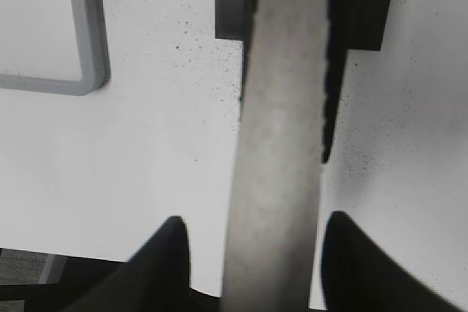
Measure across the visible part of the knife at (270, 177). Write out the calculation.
Real size ≈ 1.5 cm
Opposite edges: (234, 174), (319, 183)
Apparent size = √((319 - 234)² + (183 - 174)²) = 85 px
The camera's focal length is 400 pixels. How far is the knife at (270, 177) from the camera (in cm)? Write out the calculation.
Depth = focal length × real size / apparent size = 400 × 1.5 / 85 = 7.1 cm
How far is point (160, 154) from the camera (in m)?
0.23
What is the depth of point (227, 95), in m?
0.21
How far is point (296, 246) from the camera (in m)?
0.07
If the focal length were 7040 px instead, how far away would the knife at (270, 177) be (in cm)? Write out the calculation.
Depth = focal length × real size / apparent size = 7040 × 1.5 / 85 = 124.2 cm
